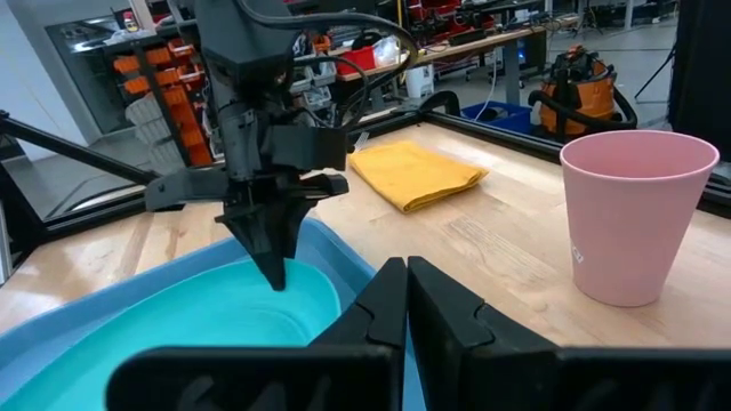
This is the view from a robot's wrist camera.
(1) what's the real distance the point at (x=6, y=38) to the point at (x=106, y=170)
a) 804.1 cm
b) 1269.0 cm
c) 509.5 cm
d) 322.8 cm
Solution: c) 509.5 cm
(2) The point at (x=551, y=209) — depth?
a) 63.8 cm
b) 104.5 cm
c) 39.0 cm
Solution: c) 39.0 cm
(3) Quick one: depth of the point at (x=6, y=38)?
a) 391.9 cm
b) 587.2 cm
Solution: a) 391.9 cm
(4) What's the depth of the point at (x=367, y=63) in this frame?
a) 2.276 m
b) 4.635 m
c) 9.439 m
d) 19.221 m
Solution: a) 2.276 m
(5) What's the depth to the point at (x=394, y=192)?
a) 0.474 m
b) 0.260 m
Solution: a) 0.474 m
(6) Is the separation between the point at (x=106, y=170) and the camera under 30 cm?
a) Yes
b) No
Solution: b) No
